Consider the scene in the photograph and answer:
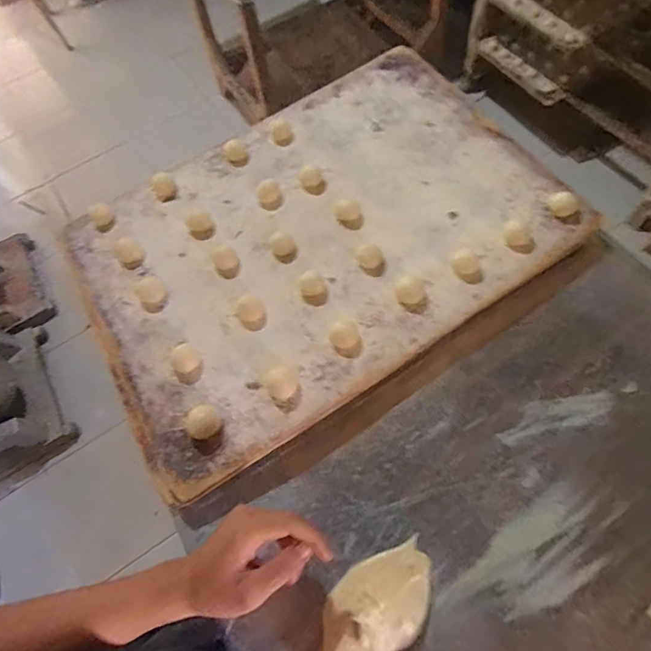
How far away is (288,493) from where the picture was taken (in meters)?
0.49

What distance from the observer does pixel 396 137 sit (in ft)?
2.04

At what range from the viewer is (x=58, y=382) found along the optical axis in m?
1.58

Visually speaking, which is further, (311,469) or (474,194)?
(474,194)

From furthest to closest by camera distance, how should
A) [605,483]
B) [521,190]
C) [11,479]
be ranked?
[11,479]
[521,190]
[605,483]

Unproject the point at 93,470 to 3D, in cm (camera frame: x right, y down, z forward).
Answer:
(-78.3, 48.8, 150.3)

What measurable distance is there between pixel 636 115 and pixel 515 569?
6.209 feet

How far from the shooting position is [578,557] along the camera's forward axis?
441 millimetres

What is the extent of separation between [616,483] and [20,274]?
1877mm

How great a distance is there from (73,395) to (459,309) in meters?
1.55

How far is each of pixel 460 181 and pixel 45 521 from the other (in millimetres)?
1651

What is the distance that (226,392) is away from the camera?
0.51 metres

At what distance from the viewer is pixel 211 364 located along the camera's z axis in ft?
1.70

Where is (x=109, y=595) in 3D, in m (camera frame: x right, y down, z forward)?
(-0.183, 0.227, 0.380)

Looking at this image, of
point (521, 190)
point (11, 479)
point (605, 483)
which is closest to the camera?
point (605, 483)

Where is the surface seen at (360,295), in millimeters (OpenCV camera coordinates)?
(43, -38, 538)

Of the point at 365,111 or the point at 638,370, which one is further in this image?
the point at 365,111

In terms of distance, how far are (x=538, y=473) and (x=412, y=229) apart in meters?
0.32

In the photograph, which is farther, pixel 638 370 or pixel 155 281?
pixel 155 281

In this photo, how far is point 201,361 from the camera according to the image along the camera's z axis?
52.0 cm

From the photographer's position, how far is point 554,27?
1.38 metres

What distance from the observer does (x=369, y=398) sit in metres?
0.55

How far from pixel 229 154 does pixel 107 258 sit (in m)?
0.23
